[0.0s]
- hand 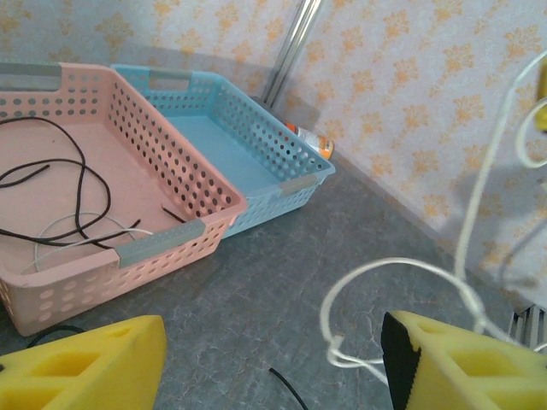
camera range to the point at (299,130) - 65.2 cm
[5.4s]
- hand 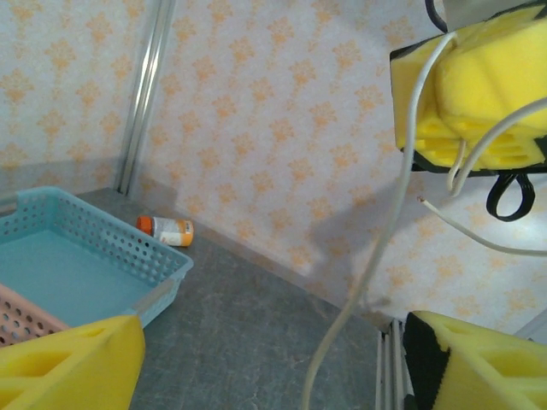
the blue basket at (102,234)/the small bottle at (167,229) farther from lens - The small bottle
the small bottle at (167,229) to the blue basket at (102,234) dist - 12.6 cm
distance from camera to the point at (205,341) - 49.0 cm
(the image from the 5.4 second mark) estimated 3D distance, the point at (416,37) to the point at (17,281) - 75.6 cm
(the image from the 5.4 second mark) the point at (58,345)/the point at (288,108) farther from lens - The point at (288,108)
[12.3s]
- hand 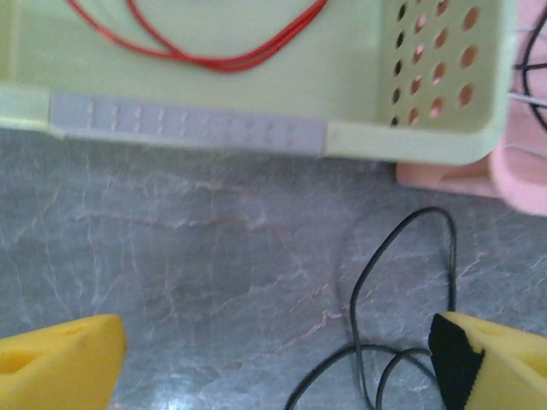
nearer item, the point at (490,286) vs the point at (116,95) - The point at (116,95)
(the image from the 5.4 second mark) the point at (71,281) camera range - 49.8 cm
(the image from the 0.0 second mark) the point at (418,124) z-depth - 68.3 cm
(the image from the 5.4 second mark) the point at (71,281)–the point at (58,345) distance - 49.9 cm
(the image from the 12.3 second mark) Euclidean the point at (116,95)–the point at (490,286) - 24.7 cm
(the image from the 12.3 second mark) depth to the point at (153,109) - 9.5 cm
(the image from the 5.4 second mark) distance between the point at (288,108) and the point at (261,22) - 18.0 cm
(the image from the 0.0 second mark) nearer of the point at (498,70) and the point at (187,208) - The point at (187,208)
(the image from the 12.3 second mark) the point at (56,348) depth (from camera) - 7.1 cm
